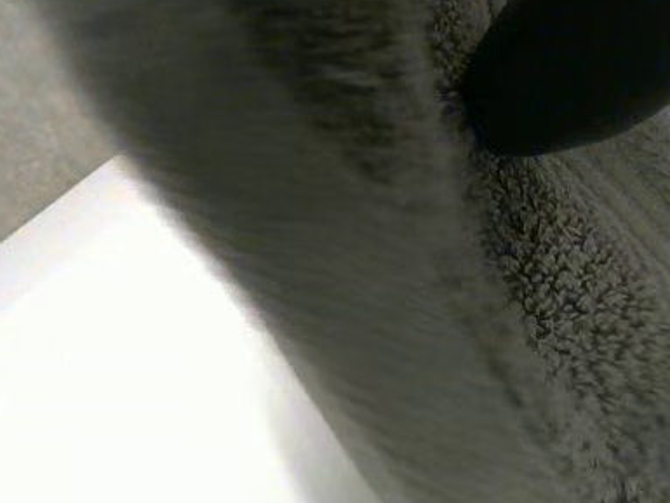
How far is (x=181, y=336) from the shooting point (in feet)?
1.253

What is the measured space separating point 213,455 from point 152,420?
5.6 centimetres

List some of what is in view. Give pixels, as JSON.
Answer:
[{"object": "terry towel", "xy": [667, 355]}]

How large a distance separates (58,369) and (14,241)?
23.9cm

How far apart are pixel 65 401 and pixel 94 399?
0.96 inches

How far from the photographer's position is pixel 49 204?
64.3cm

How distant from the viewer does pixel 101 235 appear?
1.722 ft

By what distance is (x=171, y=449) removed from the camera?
12.66 inches

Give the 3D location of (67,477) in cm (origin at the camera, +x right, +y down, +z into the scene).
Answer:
(-12.7, 10.7, 34.8)

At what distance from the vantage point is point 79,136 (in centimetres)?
63.7

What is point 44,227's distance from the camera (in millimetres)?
603

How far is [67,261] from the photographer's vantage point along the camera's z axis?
52.3 centimetres

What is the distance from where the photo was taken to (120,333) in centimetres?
41.6

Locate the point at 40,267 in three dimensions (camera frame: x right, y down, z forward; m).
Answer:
(-0.220, 0.011, 0.540)
